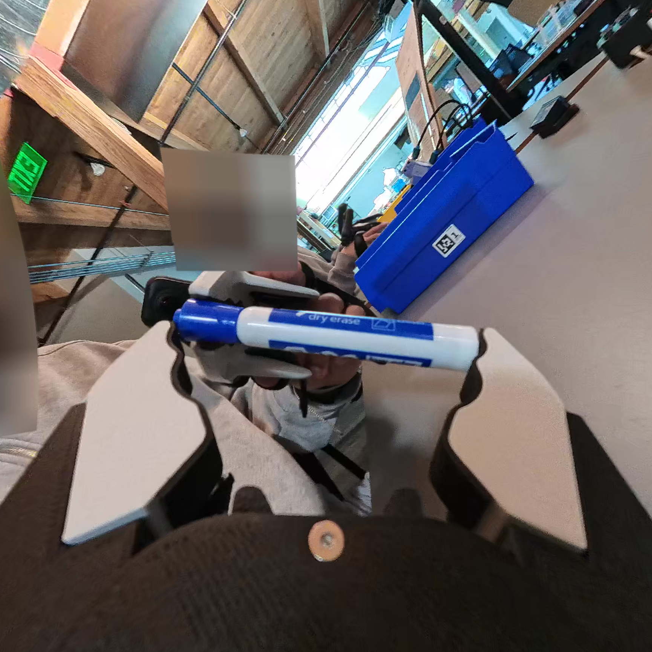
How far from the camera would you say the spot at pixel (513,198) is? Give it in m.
0.43

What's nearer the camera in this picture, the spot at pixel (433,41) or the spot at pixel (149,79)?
spot at pixel (149,79)

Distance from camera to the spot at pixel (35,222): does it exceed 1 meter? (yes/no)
Yes.

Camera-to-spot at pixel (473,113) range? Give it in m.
3.48

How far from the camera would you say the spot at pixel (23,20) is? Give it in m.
1.42

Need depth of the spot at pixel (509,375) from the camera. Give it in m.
0.09

